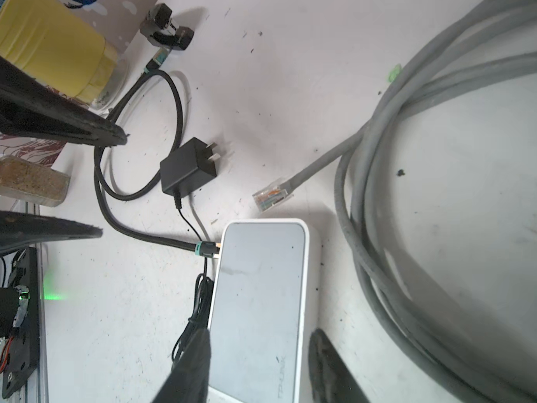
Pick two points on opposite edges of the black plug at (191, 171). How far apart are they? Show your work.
Physical size ≈ 4.2 cm
Edges: (173, 151), (203, 184)
Size in pixels = √((203 - 173)² + (184 - 151)²) = 45 px
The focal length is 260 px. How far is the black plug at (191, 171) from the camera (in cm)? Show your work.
Depth = focal length × physical size / size in pixels = 260 × 4.2 / 45 = 24.3 cm
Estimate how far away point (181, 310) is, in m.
0.226
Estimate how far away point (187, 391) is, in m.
0.067
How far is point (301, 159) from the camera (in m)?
0.202
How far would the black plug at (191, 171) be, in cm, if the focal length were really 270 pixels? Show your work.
Depth = focal length × physical size / size in pixels = 270 × 4.2 / 45 = 25.2 cm
